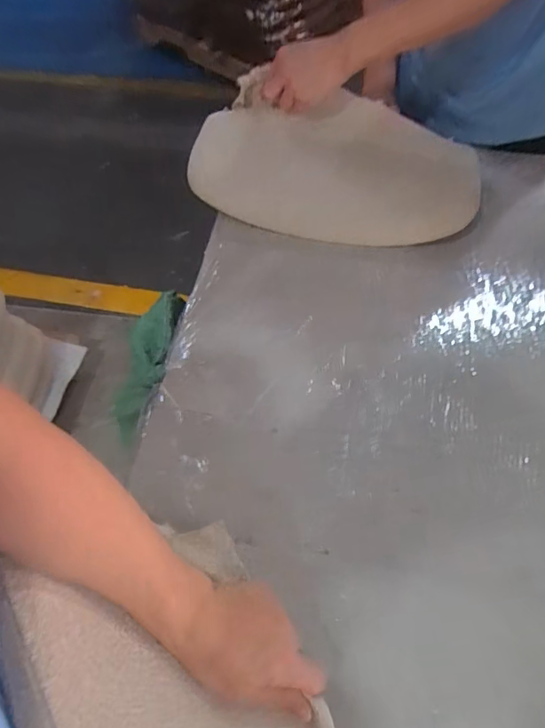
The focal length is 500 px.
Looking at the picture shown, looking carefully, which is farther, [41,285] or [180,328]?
[41,285]

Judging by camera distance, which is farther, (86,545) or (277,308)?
(277,308)

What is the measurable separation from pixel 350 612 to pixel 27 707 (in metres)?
0.32

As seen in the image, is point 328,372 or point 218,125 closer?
point 328,372

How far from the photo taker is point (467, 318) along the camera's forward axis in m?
0.68

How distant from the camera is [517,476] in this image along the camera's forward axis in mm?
582

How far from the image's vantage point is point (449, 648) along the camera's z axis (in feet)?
1.58

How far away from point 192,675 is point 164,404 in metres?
0.32

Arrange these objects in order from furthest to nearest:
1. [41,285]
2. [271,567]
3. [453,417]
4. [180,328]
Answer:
[41,285]
[180,328]
[453,417]
[271,567]

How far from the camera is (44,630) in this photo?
13.12 inches

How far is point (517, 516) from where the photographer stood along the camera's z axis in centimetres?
55.4

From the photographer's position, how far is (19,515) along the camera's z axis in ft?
1.10

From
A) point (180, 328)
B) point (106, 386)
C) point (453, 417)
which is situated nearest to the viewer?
point (453, 417)

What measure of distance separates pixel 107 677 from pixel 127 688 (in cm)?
1.9

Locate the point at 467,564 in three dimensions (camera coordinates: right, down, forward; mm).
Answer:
(209, 215, 521)

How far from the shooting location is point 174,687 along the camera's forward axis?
1.271 feet

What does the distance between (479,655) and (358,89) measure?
2.718 ft

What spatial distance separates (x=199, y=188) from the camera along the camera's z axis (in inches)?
31.22

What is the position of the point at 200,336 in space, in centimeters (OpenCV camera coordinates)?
(-10.1, -3.8, 69.9)

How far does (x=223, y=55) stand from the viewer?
2.31 m

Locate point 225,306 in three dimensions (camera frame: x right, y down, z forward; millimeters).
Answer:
(-68, -84, 734)

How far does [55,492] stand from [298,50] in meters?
0.68

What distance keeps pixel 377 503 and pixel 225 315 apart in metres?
0.34
